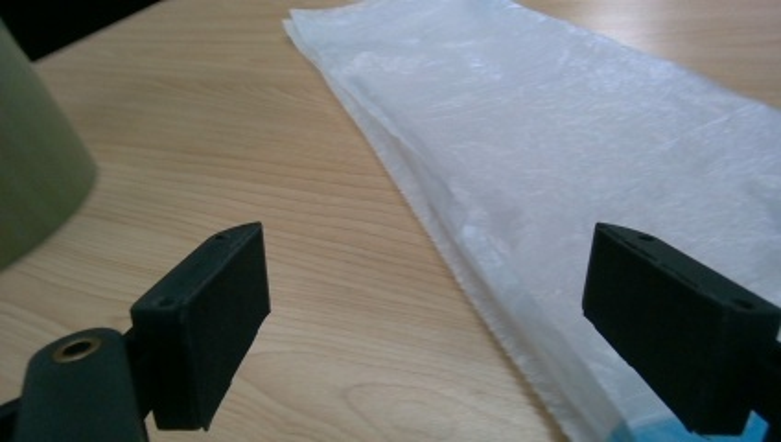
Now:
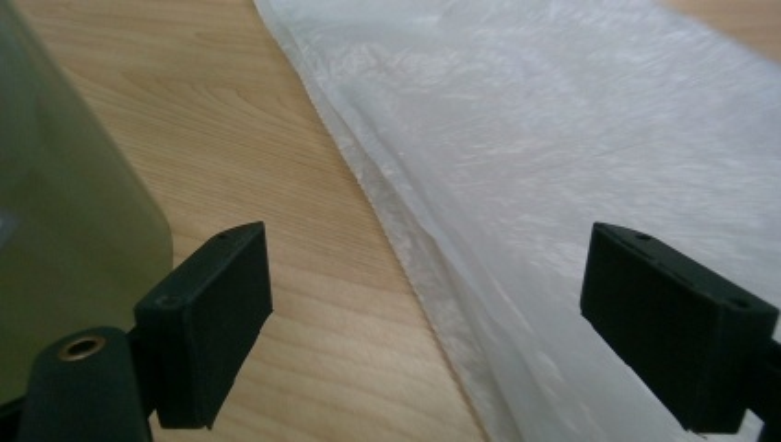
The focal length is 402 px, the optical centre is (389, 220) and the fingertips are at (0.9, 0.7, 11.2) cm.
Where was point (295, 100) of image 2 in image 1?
[318, 90]
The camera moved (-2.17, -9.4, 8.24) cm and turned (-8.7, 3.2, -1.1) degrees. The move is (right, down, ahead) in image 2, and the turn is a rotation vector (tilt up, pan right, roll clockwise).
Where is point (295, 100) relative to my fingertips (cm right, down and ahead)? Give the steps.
In image 1: (318, 90)
Lens distortion: small
Without the rotation = (318, 90) rotated by (8.7, -3.2, 1.1) degrees = (292, 15)
Parallax in y = 15 - 100 = -85 px
Pixels from centre = 15 - 220 = -205 px
Depth = (focal length · move down - pixels from centre · move ahead) / parallax = (402 · (-9.4) - (-205) · 8.24) / (-85) = (-3778.8 - (-1689.2)) / (-85) = -2089.6 / (-85) = 24.6 cm
Right of the camera = (x - centre x) · depth / focal length = (295 - 389) · 24.6 / 402 = -5.8 cm
Down from the camera = (y - centre y) · depth / focal length = (100 - 220) · 24.6 / 402 = -7.3 cm
Offset = (right, down, depth) - fingertips = (-5.8, -7.3, 24.6) - (0.9, 0.7, 11.2) = (-6.7, -8.0, 13.4) cm
Would closing now pinch that exact spot? no
